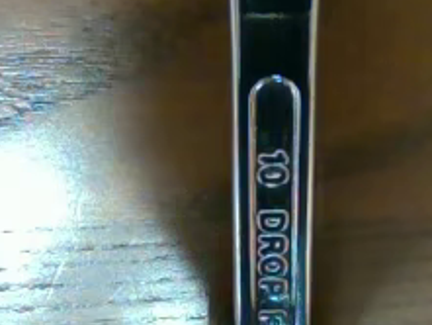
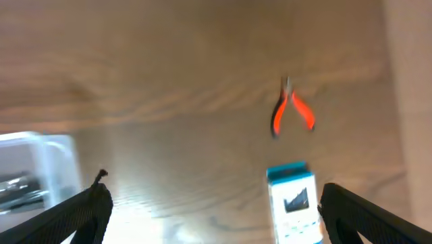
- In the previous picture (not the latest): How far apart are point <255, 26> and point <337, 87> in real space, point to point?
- 14mm
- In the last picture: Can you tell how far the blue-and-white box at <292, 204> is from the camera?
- 364mm
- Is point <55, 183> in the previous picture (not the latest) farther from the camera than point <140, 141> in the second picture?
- no
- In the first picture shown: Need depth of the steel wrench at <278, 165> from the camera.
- 81mm
